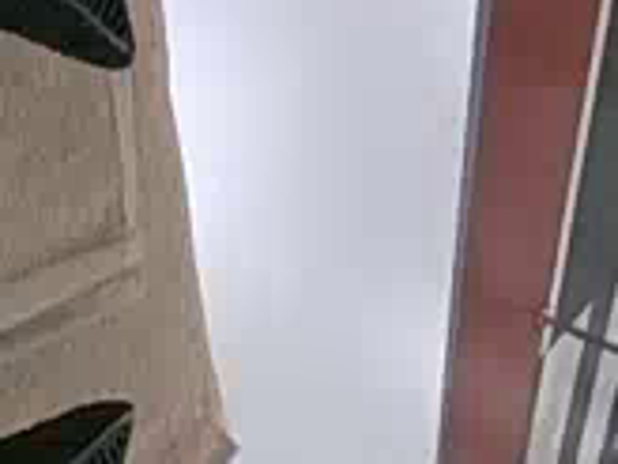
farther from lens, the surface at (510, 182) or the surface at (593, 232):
surface at (593, 232)
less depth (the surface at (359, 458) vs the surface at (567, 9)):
surface at (359, 458)
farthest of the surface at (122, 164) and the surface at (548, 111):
surface at (548, 111)
